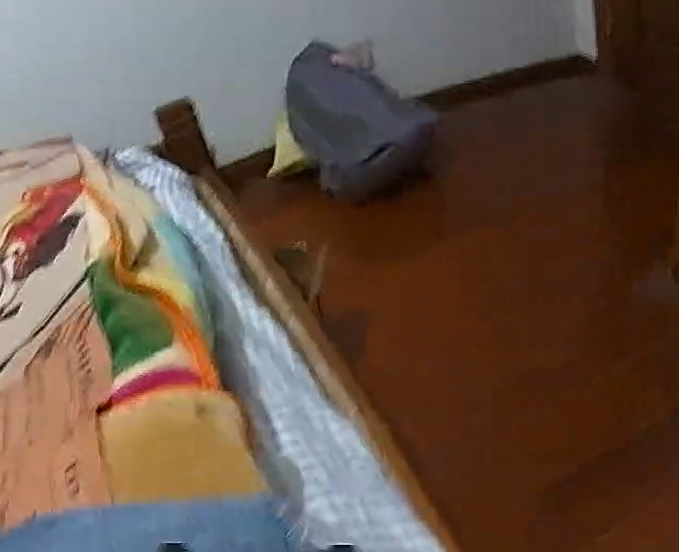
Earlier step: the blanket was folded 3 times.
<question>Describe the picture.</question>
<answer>A blurry view of a bed with a colorful patterned cover and a light checked sheet, beside a shiny red-brown floor with a dark grey, bag-like item near the pale wall.</answer>
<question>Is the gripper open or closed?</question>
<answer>Can't tell from this view</answer>
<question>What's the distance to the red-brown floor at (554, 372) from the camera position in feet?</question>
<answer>3.5 ft</answer>
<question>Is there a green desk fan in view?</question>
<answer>No, there is no green desk fan in view.</answer>
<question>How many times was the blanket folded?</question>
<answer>The blanket was folded 3 times.</answer>
